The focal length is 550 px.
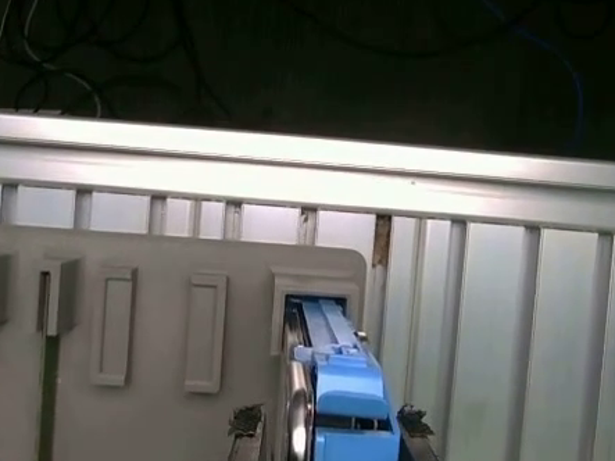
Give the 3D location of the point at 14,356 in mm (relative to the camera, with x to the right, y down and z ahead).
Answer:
(-151, 65, 277)

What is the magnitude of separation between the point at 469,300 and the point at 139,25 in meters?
0.999

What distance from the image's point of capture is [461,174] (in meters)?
0.293

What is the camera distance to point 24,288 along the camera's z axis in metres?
0.270

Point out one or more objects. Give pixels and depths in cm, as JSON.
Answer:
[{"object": "grey plastic holder plate", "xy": [158, 429], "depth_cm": 28.2}, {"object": "ribbed metal counter", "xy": [562, 329], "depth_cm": 30.0}, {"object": "blue-railed dark disk", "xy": [351, 408], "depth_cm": 13.2}]

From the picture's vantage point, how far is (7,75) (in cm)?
108.2

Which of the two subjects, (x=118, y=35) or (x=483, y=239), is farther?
(x=118, y=35)

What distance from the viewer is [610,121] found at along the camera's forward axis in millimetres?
1139

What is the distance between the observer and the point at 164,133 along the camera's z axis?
28.3 cm

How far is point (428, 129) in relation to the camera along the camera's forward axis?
111.7 centimetres

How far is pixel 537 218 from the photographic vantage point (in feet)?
0.971

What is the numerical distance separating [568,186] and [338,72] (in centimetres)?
85.9

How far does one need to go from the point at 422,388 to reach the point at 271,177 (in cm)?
13.8

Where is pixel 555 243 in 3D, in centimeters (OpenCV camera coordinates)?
(13.2, 0.7, 29.7)

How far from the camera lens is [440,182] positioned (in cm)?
29.3

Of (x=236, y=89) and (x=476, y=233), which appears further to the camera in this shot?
(x=236, y=89)

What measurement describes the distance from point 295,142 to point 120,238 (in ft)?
0.338

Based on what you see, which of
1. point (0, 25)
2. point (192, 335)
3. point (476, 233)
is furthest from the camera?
point (0, 25)
